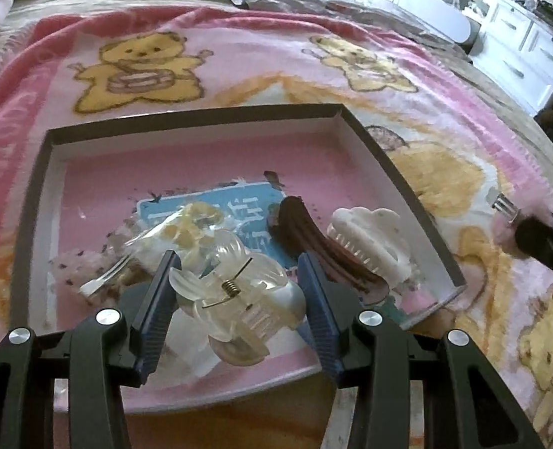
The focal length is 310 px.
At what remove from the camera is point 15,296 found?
0.131 meters

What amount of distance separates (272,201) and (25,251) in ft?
0.638

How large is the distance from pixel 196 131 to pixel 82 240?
0.469 ft

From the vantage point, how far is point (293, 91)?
1.233ft

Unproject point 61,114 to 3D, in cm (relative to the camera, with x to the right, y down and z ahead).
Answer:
(-23.9, -11.8, 26.7)

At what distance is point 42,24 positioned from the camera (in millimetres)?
332

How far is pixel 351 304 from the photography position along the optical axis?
90mm

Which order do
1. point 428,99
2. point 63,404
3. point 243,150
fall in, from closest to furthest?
point 63,404, point 243,150, point 428,99

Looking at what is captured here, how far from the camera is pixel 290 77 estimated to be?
1.303ft

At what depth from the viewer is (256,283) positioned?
0.101m

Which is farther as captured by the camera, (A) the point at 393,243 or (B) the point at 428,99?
(B) the point at 428,99

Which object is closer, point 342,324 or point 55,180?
point 342,324

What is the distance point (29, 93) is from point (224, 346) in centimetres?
40.0

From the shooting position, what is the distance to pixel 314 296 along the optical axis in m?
0.098

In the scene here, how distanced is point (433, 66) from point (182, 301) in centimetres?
74.2

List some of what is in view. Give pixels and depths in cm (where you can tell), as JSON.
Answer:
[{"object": "blue card", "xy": [238, 212], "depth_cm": 24.1}, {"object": "tray", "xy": [33, 217], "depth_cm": 17.2}, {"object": "clear clip", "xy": [238, 307]}]

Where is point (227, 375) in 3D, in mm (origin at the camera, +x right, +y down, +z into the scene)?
(-27, 93, 171)

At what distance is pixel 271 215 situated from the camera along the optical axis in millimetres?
246
